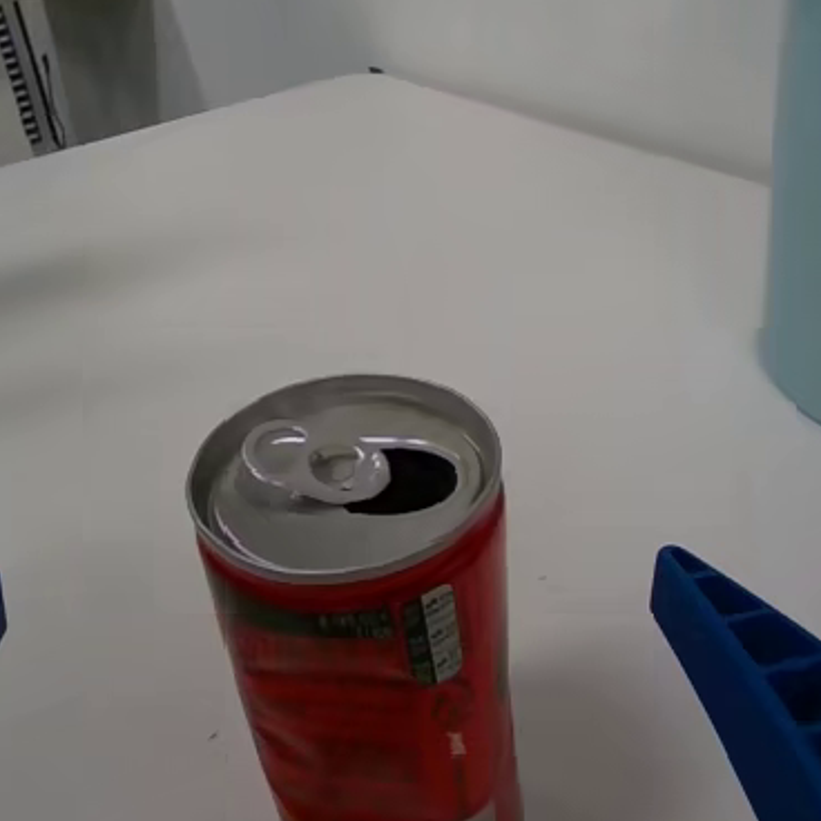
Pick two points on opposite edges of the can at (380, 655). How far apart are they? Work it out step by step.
Physical size ≈ 4.7 cm
Edges: (234, 664), (508, 648)
Size in the image = √((508 - 234)² + (664 - 648)²) = 274 px
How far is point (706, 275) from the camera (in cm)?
39.5
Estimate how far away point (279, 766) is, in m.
0.157
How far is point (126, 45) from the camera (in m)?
1.789
